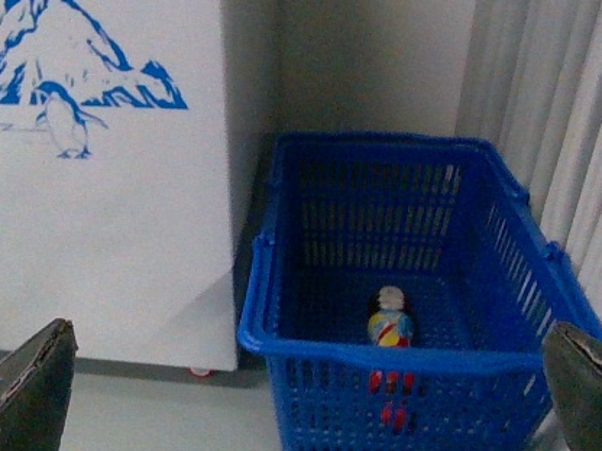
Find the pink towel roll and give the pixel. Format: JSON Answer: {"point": null}
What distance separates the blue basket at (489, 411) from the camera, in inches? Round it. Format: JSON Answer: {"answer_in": 24}
